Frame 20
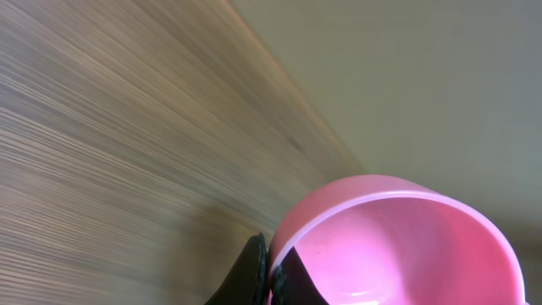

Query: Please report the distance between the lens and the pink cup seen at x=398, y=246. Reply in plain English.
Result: The range from the camera to the pink cup seen at x=398, y=246 is 4.2 inches.
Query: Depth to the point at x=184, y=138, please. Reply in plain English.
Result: The estimated depth of the point at x=184, y=138 from the camera is 11.7 inches.
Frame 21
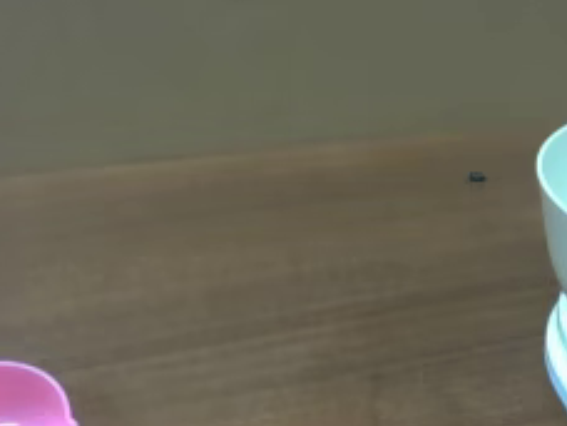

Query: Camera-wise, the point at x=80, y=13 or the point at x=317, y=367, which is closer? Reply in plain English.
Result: Of the two, the point at x=80, y=13 and the point at x=317, y=367, the one nearest the camera is the point at x=317, y=367.
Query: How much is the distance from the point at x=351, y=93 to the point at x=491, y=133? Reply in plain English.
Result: The estimated distance from the point at x=491, y=133 to the point at x=351, y=93 is 4.6 inches.
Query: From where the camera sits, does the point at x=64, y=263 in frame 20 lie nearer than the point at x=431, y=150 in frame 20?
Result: Yes
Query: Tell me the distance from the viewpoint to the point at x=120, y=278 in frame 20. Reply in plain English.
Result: The point at x=120, y=278 in frame 20 lies at roughly 9.5 inches from the camera.
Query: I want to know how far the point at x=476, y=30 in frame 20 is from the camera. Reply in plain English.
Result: From where the picture was taken, the point at x=476, y=30 in frame 20 is about 11.7 inches away.
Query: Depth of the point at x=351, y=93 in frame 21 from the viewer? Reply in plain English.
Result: The point at x=351, y=93 in frame 21 is at a depth of 24.4 inches.
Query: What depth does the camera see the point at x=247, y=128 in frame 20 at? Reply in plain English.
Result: Seen from the camera, the point at x=247, y=128 in frame 20 lies at a depth of 14.7 inches.
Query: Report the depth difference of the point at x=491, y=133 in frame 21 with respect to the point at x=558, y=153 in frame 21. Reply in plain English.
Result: The difference in camera distance, the point at x=491, y=133 in frame 21 minus the point at x=558, y=153 in frame 21, is 10.8 inches.
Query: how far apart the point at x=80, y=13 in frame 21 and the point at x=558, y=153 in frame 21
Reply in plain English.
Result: The point at x=558, y=153 in frame 21 lies at a distance from the point at x=80, y=13 in frame 21 of about 14.2 inches.
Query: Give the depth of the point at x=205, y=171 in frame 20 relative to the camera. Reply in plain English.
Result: Seen from the camera, the point at x=205, y=171 in frame 20 lies at a depth of 12.5 inches.
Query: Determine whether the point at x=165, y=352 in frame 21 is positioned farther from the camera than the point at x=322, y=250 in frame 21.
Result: No
